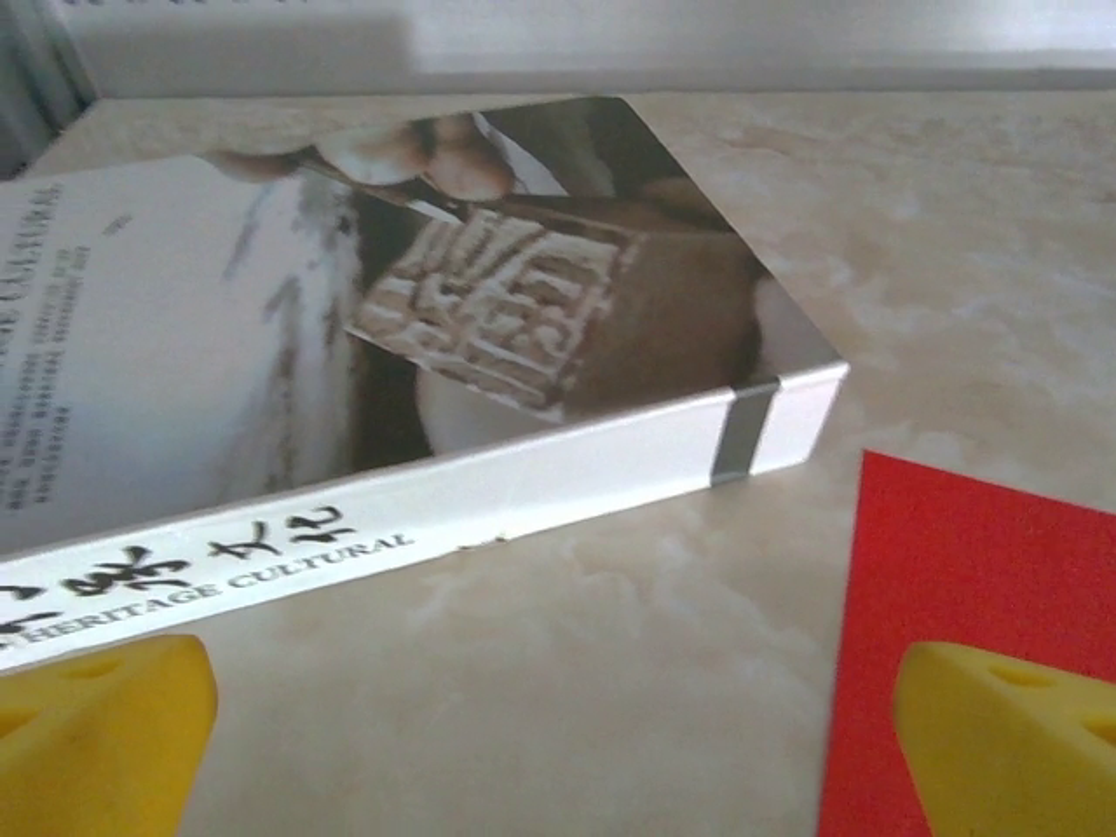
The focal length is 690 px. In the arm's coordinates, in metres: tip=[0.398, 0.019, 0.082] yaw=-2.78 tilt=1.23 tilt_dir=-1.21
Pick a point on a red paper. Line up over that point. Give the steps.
Red paper: pixel (966, 562)
Where the gripper would land: (548, 815)
Error right in the picture: about 0.110 m
Error up in the picture: about 0.060 m
Picture right, in the arm's axes = (cos(yaw), sin(yaw)) = (cos(-2.78), sin(-2.78)) = (-0.935, -0.354)
Picture up, in the arm's axes = (-sin(yaw), cos(yaw)) = (0.354, -0.935)
Move = error right * picture right + error up * picture up = 0.110 * (-0.935, -0.354) + 0.060 * (0.354, -0.935) = (-0.082, -0.095) m
New position = tip + move = (0.398, 0.019) + (-0.082, -0.095) = (0.316, -0.076) m
Distance to move = sqrt((-0.082)^2 + (-0.095)^2) = 0.125 m
Lined up already (within 0.02 m)? 0.125 >= 0.02, so no
